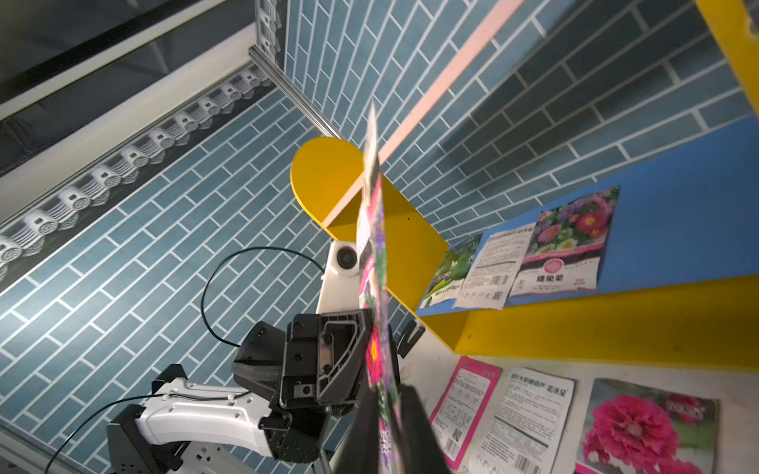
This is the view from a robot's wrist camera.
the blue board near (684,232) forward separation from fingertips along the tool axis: 179 mm
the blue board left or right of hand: right
